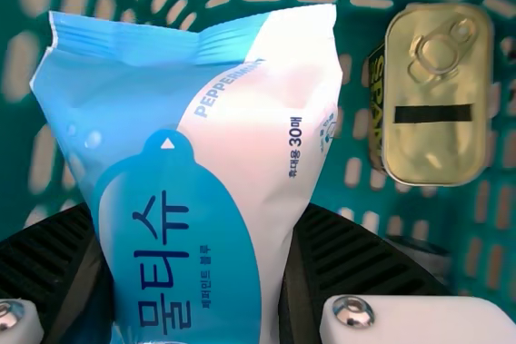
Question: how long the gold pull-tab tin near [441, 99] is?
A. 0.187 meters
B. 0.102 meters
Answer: B

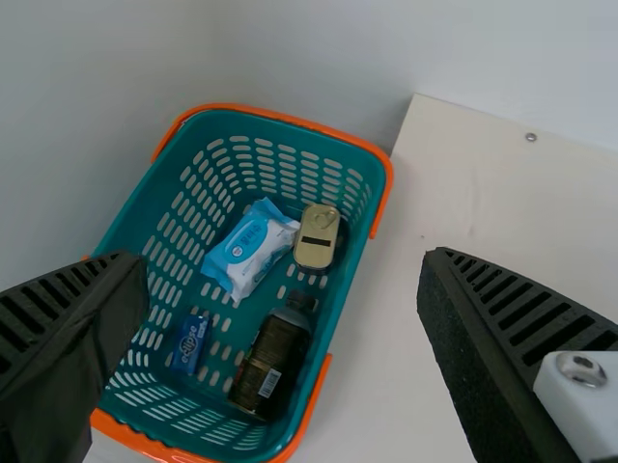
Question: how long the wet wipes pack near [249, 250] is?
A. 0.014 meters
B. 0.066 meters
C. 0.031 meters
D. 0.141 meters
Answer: D

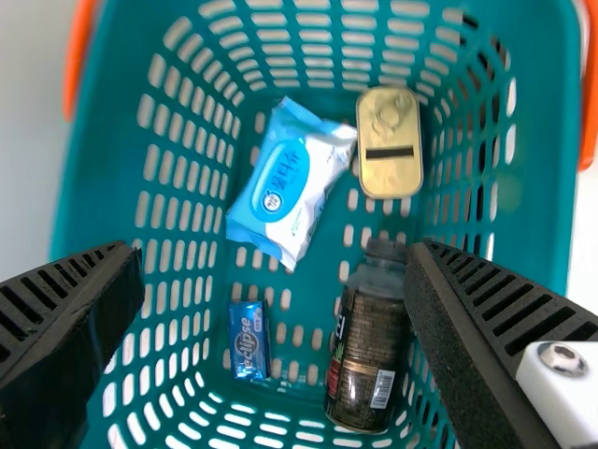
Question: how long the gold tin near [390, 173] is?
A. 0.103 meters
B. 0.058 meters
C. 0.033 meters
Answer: A

